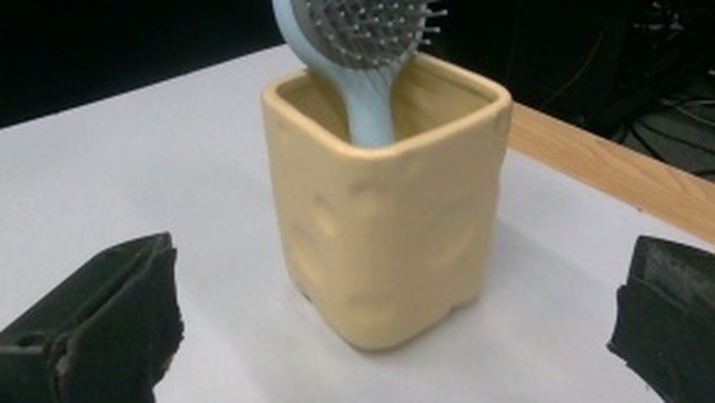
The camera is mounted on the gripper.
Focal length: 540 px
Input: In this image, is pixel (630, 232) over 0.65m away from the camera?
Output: no
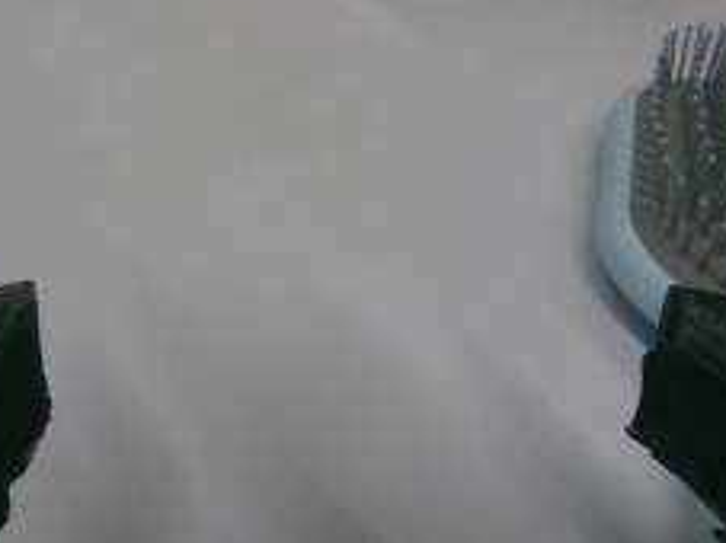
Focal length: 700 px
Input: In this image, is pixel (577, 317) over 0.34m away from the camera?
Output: no
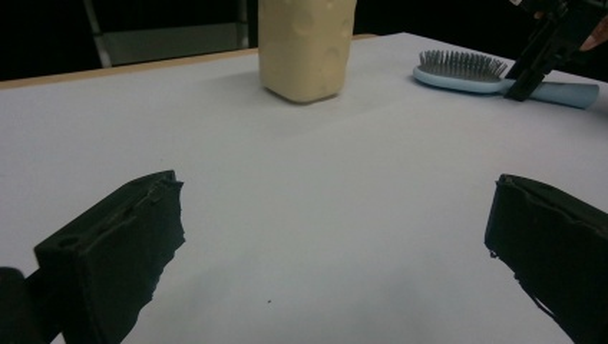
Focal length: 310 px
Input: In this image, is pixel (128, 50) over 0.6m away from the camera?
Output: yes
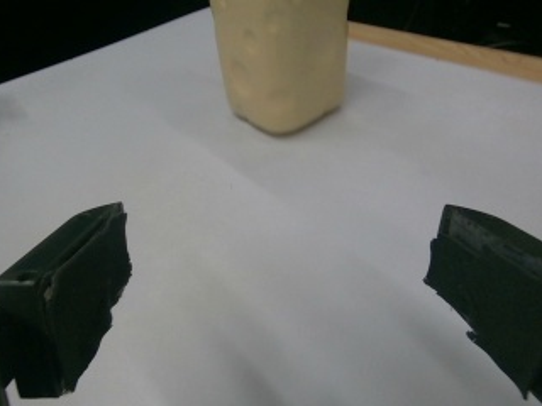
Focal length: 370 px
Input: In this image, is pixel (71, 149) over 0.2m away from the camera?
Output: yes
